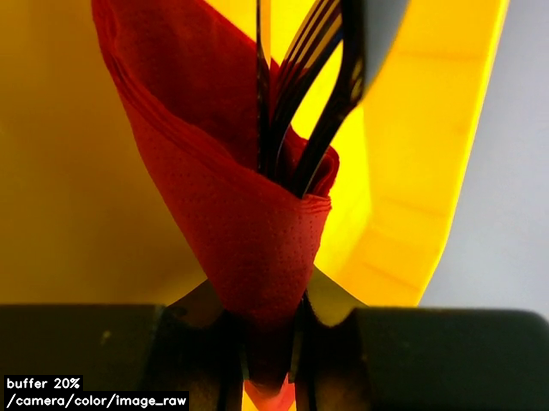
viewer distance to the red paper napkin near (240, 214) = 0.066 meters
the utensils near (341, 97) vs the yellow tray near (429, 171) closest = the utensils
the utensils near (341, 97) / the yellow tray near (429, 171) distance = 0.162 meters
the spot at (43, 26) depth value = 0.071 meters
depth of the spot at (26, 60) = 0.071 meters
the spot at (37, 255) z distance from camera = 0.085 meters
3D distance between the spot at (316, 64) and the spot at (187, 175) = 0.033 meters
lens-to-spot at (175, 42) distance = 0.070 meters
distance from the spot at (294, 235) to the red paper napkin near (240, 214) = 0.012 meters
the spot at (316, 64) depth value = 0.065 meters
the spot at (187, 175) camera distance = 0.066 meters
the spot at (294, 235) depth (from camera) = 0.070 meters
